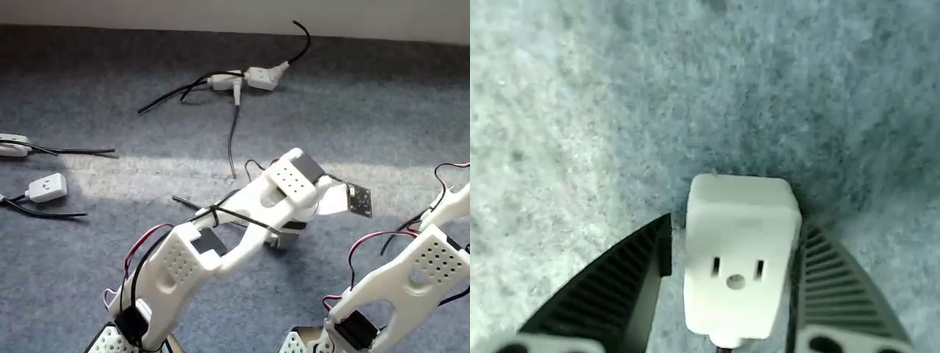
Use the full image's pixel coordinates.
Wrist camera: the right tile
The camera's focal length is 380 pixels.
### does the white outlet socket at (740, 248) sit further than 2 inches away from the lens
yes

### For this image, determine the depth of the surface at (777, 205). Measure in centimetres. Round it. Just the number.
10

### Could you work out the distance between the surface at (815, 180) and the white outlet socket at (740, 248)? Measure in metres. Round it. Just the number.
0.03

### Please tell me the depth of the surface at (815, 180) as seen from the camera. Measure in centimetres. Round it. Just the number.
11

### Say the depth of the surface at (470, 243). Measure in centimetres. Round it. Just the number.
12

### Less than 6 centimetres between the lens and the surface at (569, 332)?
no

